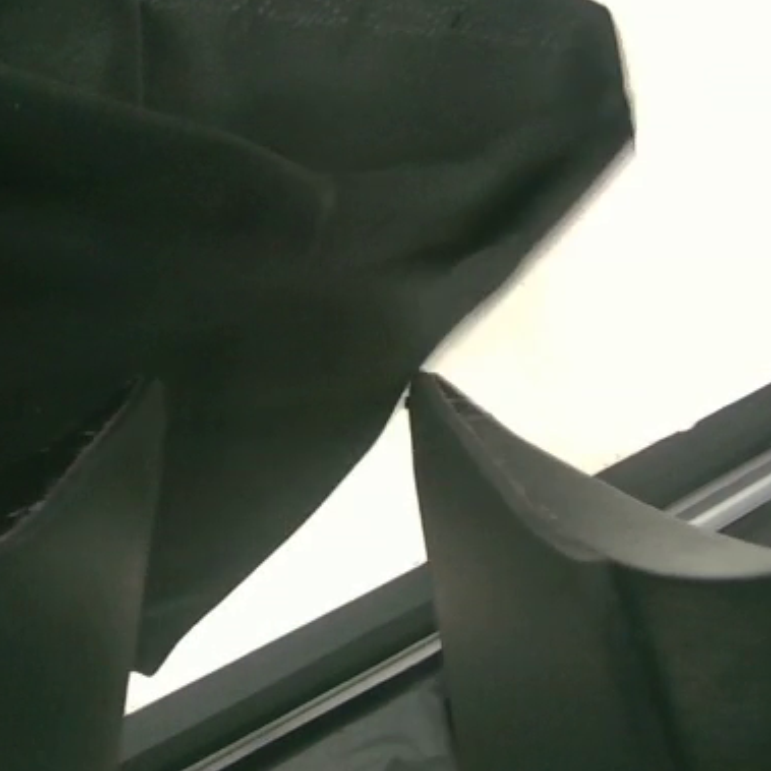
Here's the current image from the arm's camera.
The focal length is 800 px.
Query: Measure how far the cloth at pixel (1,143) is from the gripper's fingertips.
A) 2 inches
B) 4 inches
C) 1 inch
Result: B
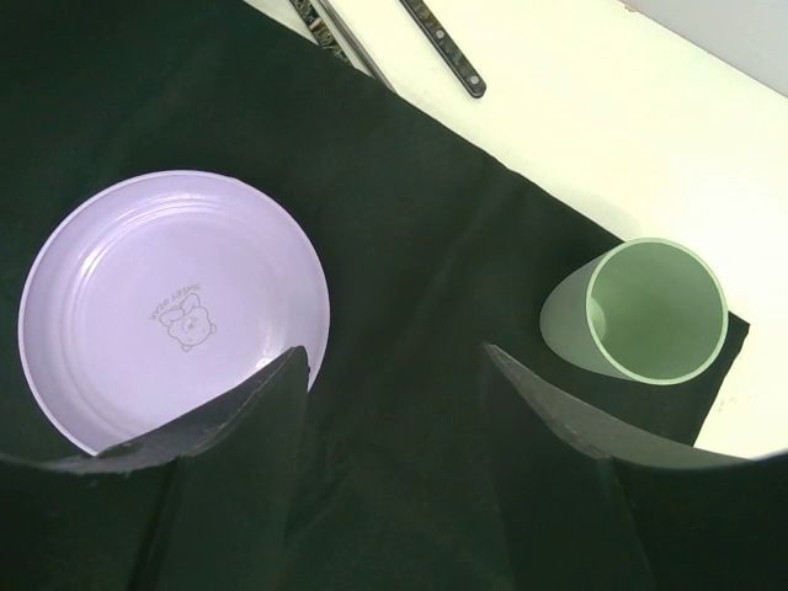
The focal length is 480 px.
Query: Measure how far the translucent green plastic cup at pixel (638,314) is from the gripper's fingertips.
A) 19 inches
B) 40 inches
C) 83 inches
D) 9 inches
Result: D
